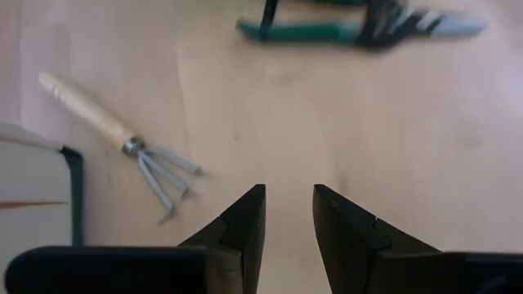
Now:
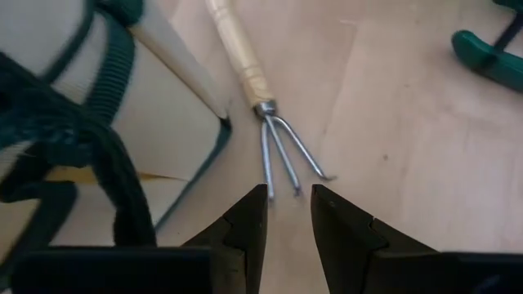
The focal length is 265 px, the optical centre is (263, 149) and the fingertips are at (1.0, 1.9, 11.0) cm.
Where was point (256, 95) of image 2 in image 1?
[118, 140]
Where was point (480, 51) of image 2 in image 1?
[255, 29]
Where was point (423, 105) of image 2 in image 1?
[245, 83]
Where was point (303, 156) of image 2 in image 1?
[181, 166]
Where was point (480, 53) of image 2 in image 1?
[256, 30]
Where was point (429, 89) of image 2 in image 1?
[242, 70]
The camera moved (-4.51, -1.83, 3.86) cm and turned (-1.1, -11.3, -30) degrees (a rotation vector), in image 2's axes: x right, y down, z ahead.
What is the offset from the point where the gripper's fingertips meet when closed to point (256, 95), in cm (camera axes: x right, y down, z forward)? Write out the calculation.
Same point in image 1: (118, 140)
Lens distortion: small
Without the rotation = (118, 140) rotated by (1.1, 11.3, 30) degrees = (200, 83)
Shift in x = 200 - 256 = -56 px
Pixels from centre = 200 - 263 = -63 px
Depth = (focal length × move right - pixels from centre × move ahead) / shift = (265 × (-4.51) - (-63) × 3.86) / (-56) = (-1195.15 - (-243.18)) / (-56) = -951.97 / (-56) = 17.0 cm
Right of the camera = (x - centre x) × depth / focal length = (256 - 263) × 17.0 / 265 = -0.4 cm
Down from the camera = (y - centre y) × depth / focal length = (95 - 149) × 17.0 / 265 = -3.5 cm
From the fingertips = (right, down, depth) - fingertips = (-0.4, -3.5, 17.0) - (1.0, 1.9, 11.0) = (-1.4, -5.4, 6.0) cm
Would closing now pinch that exact spot? no
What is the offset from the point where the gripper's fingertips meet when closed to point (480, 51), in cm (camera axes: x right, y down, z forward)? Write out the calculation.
Same point in image 1: (255, 29)
Lens distortion: small
Without the rotation = (255, 29) rotated by (1.1, 11.3, 30) degrees = (371, 45)
Shift in x = 371 - 480 = -109 px
Pixels from centre = 371 - 263 = 108 px
Depth = (focal length × move right - pixels from centre × move ahead) / shift = (265 × (-4.51) - 108 × 3.86) / (-109) = (-1195.15 - 416.88) / (-109) = -1612.03 / (-109) = 14.8 cm
Right of the camera ≈ 12.3 cm
Down from the camera ≈ -5.6 cm
From the fingertips = (right, down, depth) - fingertips = (12.3, -5.6, 14.8) - (1.0, 1.9, 11.0) = (11.3, -7.5, 3.8) cm
Would closing now pinch that exact spot? no
